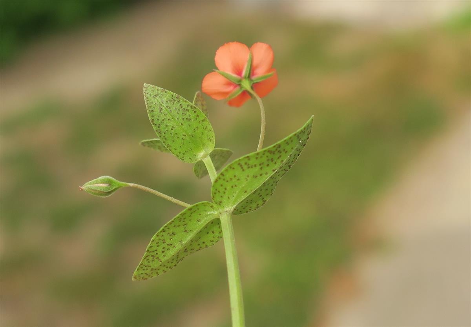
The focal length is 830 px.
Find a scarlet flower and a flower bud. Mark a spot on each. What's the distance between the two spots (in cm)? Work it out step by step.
Scarlet flower: pixel (240, 73), depth ≈ 13.7 cm
Flower bud: pixel (102, 186), depth ≈ 13.6 cm
Gap in the image plane ≈ 3.0 cm
Depth gap = 13.7 − 13.6 = 0.1 cm
Straight-line distance = √(gap in the image plane² + depth gap²) = √(3.0² + 0.1²) = 3.0 cm
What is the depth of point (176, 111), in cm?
12.8
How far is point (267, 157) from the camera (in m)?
0.120
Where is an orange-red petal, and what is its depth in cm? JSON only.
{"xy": [217, 86], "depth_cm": 14.0}
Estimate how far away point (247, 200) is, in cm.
12.8
